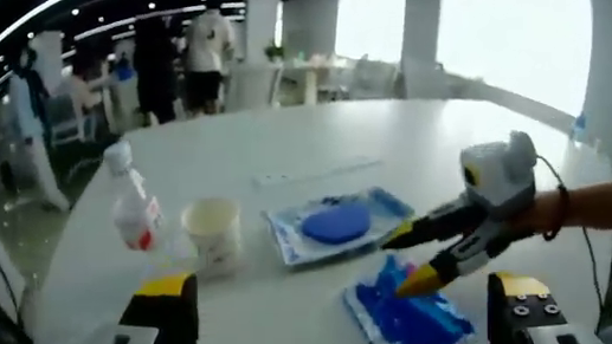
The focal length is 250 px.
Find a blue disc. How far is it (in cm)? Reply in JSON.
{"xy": [335, 224], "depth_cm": 35.7}
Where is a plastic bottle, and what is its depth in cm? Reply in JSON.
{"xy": [134, 209], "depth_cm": 18.8}
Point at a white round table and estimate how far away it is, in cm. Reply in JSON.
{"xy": [342, 136], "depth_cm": 73.0}
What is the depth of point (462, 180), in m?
0.529
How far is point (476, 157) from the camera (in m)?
0.214
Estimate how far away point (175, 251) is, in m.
0.286
